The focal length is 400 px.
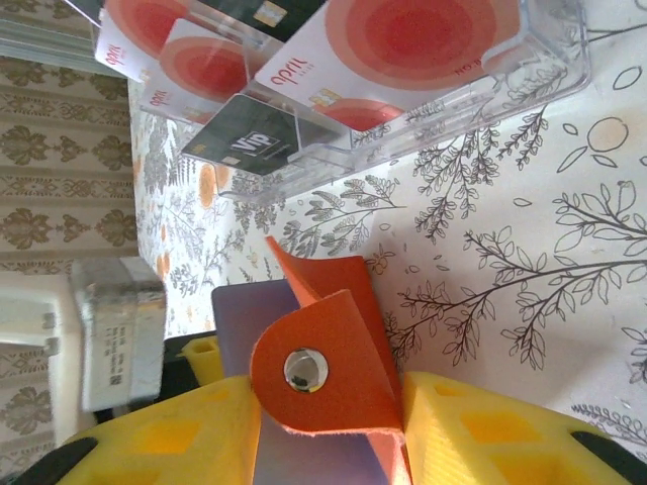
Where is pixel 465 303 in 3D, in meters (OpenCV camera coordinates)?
(0.049, 0.022, 0.138)

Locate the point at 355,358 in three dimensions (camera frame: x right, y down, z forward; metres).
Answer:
(0.007, 0.027, 0.091)

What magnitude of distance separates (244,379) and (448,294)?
0.086 meters

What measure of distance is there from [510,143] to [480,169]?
0.040 ft

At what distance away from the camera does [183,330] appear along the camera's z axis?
0.438 metres

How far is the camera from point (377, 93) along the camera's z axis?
14.5cm

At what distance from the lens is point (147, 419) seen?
7.0cm

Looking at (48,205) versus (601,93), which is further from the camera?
(48,205)

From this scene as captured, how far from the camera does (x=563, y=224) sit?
11.1 centimetres

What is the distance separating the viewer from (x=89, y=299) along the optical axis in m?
0.114

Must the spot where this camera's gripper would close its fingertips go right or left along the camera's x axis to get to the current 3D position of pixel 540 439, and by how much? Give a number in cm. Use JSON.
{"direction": "right", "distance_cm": 3.3}

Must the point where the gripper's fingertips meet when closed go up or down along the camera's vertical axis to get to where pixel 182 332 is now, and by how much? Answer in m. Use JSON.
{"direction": "down", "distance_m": 0.066}

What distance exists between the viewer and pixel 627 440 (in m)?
0.100

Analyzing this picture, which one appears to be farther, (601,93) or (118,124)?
(118,124)

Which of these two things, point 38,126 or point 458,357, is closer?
point 458,357

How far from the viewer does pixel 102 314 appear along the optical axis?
0.376 ft

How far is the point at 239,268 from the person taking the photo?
0.304m

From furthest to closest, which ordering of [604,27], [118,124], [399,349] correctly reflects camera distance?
1. [118,124]
2. [399,349]
3. [604,27]

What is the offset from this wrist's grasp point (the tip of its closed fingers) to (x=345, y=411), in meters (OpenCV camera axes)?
(0.003, 0.002, -0.007)

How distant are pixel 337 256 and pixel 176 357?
0.299 feet

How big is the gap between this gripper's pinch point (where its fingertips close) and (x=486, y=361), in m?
0.066

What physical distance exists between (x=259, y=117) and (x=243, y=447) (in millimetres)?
140

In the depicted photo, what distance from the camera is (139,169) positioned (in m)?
0.617

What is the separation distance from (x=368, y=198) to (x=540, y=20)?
0.093 meters

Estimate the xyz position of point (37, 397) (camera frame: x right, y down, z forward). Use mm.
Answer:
(-443, 239, 599)

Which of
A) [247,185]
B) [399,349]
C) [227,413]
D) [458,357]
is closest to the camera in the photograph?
[227,413]

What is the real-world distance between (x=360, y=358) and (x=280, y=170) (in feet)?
0.558
